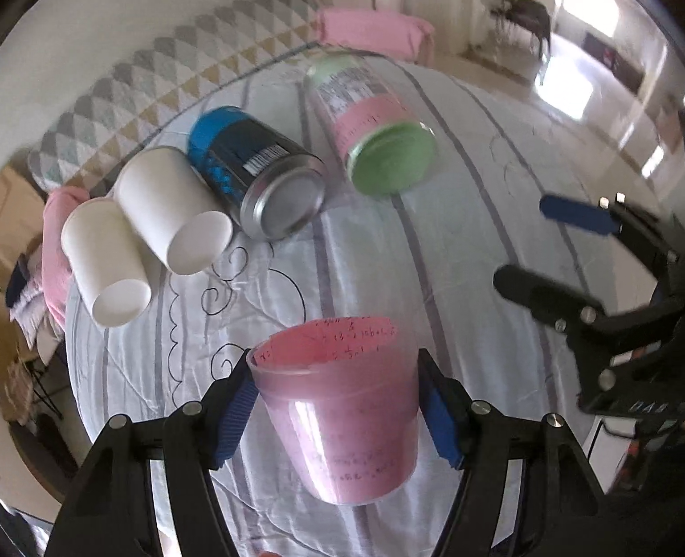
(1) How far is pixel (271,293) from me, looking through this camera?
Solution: 6.5 in
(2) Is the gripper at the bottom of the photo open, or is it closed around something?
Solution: The gripper is closed around a pink container.
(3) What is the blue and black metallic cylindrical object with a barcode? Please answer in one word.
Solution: Can
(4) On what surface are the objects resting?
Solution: A table covered with a pale striped cloth
